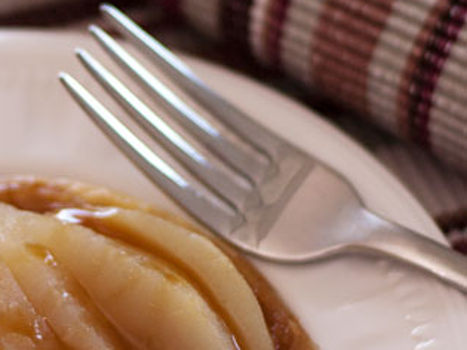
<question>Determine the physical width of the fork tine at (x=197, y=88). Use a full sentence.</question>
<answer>To fit around the fork tine at (x=197, y=88), the fingers should spread 4 mm.</answer>
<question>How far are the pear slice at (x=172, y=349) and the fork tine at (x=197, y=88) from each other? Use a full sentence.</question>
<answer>distance from the pear slice at (x=172, y=349) to the fork tine at (x=197, y=88) is roughly 67 mm</answer>
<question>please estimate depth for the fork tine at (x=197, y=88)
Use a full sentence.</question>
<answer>The distance from the camera to the fork tine at (x=197, y=88) is 491 mm.</answer>
